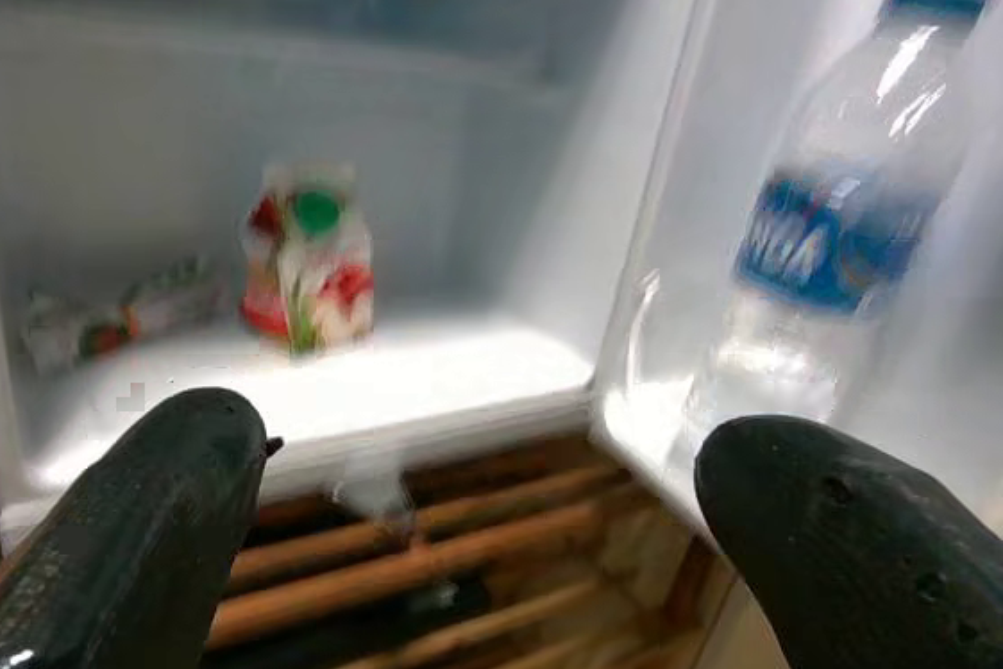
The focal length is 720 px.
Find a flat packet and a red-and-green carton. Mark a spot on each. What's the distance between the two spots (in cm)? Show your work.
Flat packet: at (101, 319), depth ~ 42.9 cm
Red-and-green carton: at (308, 258), depth ~ 44.5 cm
Offset in the image plane ~ 12.8 cm
Depth offset = 44.5 - 42.9 = 1.6 cm
Total distance = sqrt(offset in the image plane**2 + depth offset**2) = sqrt(12.8**2 + 1.6**2) = 12.9 cm
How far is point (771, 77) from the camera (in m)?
0.340
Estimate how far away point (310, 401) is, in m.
0.421
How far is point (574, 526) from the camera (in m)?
0.427
